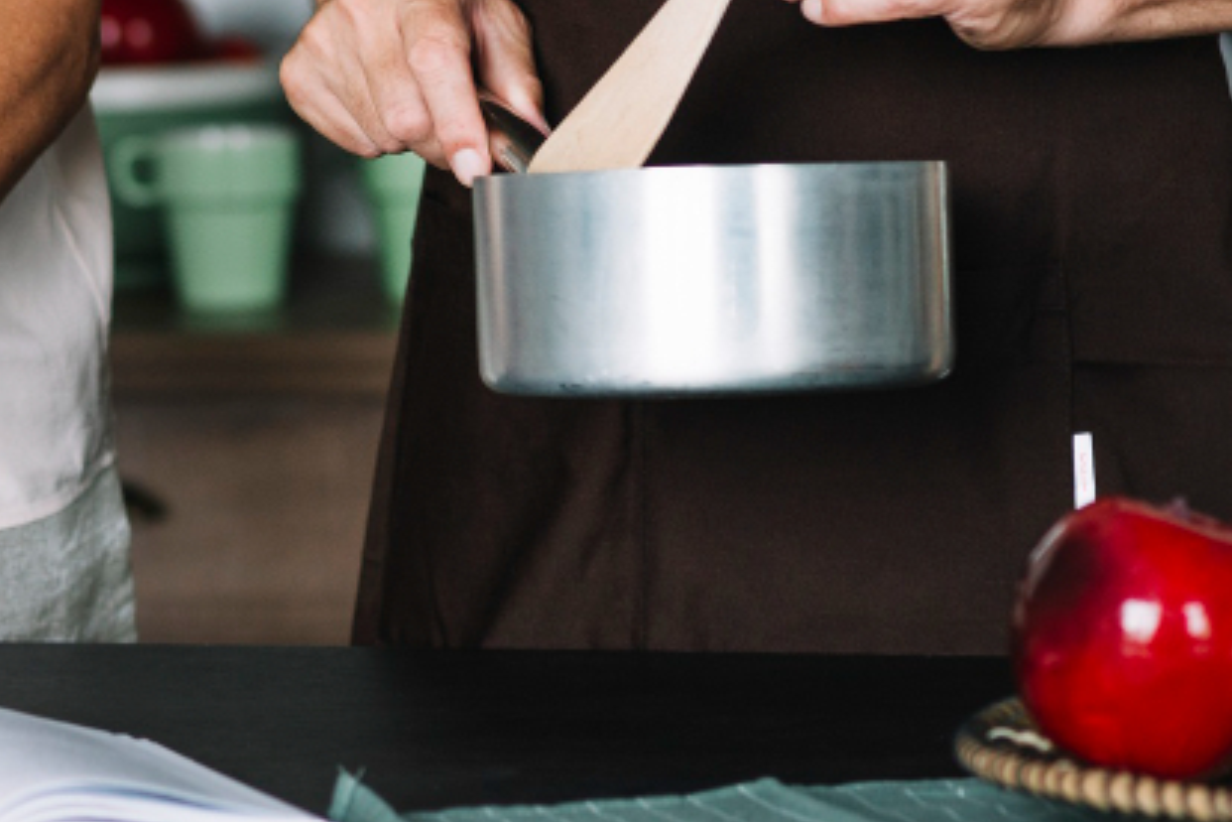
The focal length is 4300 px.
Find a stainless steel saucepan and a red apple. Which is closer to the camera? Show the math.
Stainless steel saucepan: pixel (709, 275), depth ≈ 140.7 cm
Red apple: pixel (1156, 635), depth ≈ 127.8 cm
Comparison: 127.8 < 140.7
Closer to the camera: red apple
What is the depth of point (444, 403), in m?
1.891
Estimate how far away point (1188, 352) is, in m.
1.750
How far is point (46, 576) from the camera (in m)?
1.883
